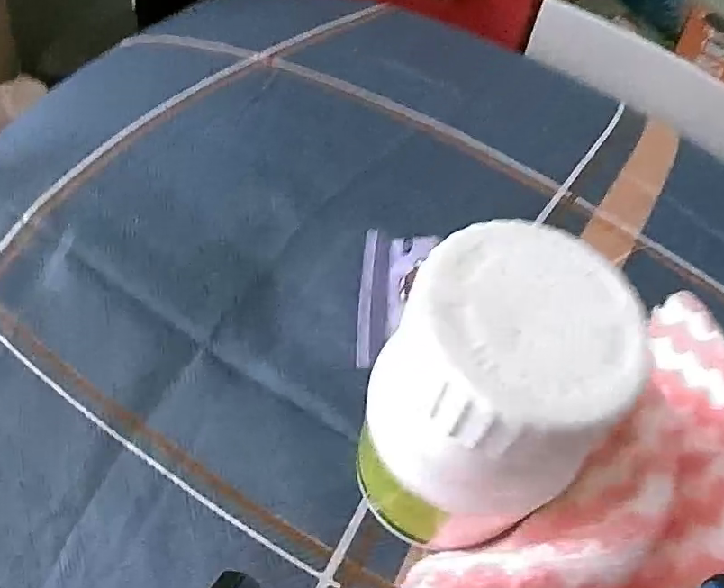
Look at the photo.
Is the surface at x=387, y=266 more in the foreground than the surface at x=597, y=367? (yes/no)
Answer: No.
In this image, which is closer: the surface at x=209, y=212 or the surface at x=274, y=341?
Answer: The surface at x=274, y=341.
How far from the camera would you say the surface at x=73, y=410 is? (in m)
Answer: 0.185 m.
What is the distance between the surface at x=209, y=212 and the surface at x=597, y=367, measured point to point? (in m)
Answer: 0.192 m.
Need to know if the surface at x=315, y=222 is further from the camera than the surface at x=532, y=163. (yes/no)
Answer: No.
